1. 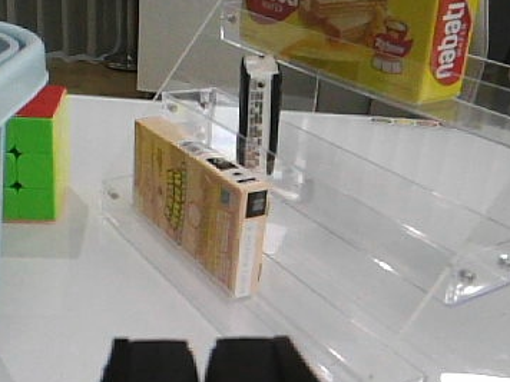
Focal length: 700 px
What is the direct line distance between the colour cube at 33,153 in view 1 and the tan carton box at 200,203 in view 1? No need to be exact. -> Around 6 in.
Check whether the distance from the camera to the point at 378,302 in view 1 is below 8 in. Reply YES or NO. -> NO.
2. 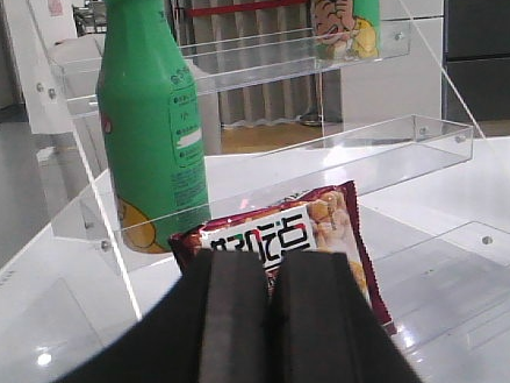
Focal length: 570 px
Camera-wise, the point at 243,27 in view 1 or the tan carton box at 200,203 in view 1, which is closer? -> The tan carton box at 200,203 in view 1.
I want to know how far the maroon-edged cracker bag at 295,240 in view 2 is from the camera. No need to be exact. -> Around 15 in.
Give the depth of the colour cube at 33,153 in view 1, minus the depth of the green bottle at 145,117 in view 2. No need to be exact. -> 7 in.
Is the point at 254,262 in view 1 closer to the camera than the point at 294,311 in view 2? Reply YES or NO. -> NO.
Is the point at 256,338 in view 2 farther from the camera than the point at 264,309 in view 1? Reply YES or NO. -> NO.
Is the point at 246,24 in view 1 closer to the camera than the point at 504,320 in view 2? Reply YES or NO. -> NO.
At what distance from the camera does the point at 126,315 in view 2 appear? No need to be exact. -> Around 21 in.
